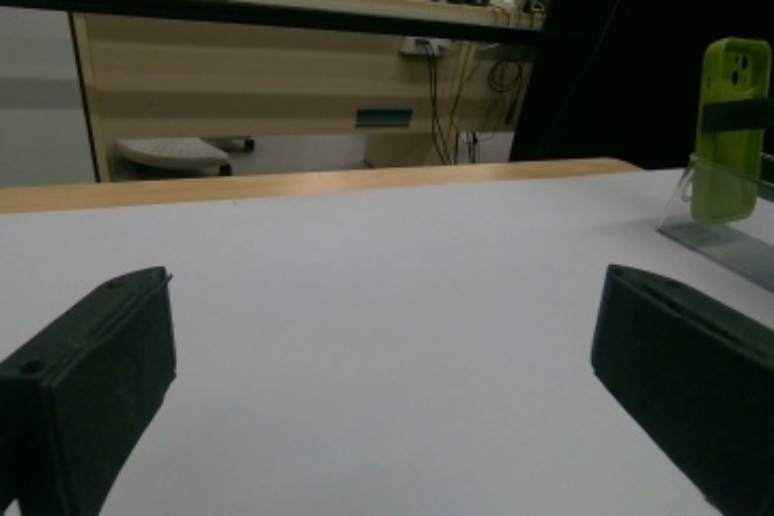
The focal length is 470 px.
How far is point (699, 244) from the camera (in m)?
0.40
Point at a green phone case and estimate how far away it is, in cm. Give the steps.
Location: (738, 59)
Edges: (720, 223), (739, 39)
Size in the image = sqrt((739 - 720)**2 + (223 - 39)**2) = 185 px
True size ~ 15.0 cm
Depth = focal length * true size / size in the image = 470 * 15.0 / 185 = 38.1 cm
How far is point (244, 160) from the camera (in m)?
2.12
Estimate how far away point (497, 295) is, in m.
0.31
